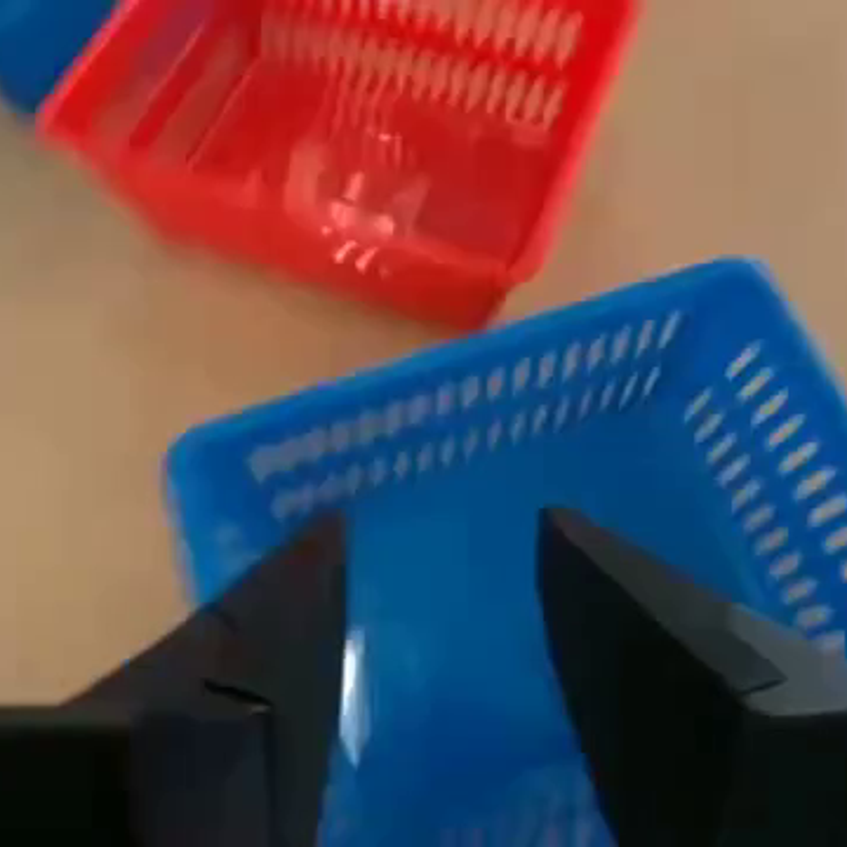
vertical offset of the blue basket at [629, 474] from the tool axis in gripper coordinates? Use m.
Down 0.039 meters
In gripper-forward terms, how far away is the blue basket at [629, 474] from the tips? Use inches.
4.6 inches
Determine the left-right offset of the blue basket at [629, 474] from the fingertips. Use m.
Right 0.060 meters
